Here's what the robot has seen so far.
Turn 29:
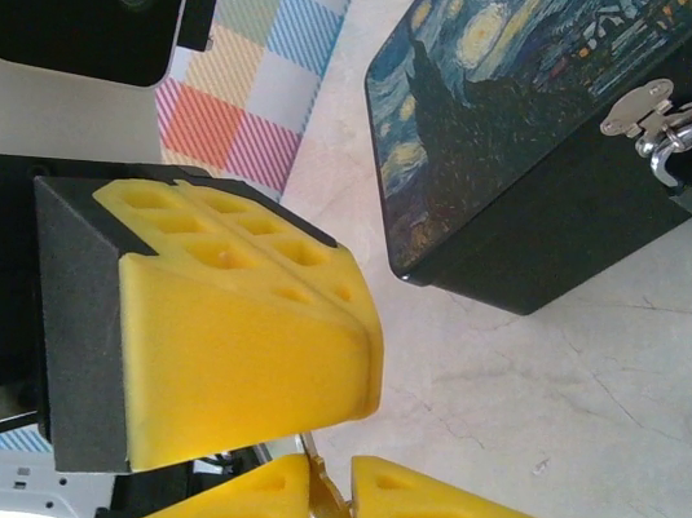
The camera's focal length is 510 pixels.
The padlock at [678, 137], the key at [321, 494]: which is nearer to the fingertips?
the key
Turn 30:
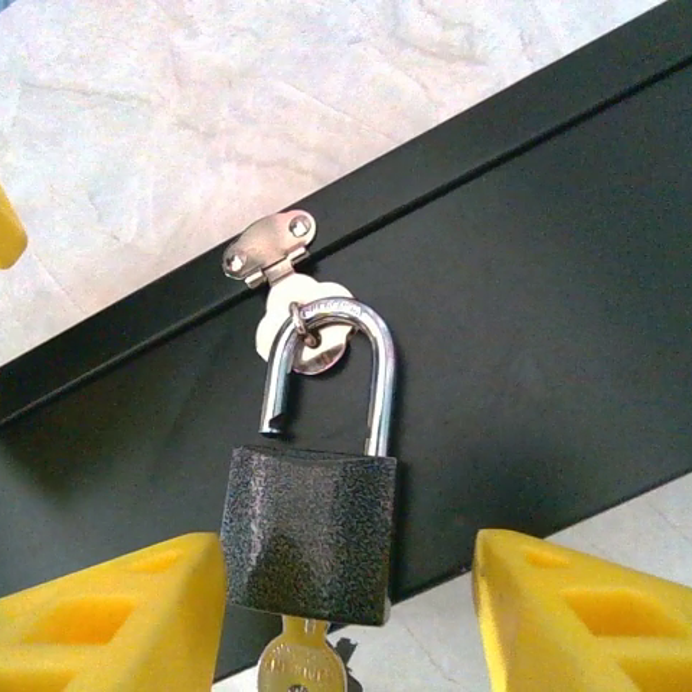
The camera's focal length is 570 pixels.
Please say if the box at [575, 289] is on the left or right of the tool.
right
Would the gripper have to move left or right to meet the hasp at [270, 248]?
left
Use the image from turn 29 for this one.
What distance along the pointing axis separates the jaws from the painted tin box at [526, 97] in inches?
6 inches
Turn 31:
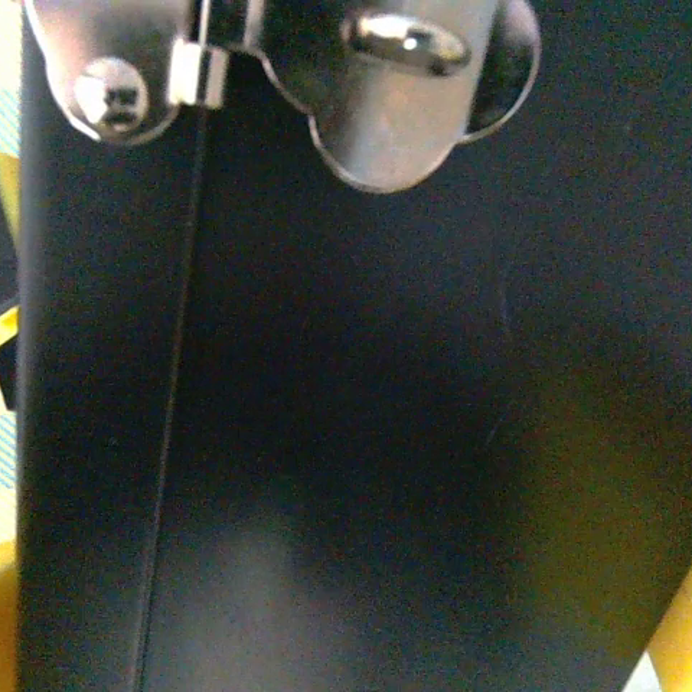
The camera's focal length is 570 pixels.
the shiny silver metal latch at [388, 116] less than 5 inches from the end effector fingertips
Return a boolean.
true
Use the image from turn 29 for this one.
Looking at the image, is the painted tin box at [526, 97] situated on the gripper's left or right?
right
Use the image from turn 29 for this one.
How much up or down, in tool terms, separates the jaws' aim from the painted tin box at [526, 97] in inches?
2 inches up
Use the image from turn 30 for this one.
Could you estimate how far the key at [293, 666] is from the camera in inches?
4 inches
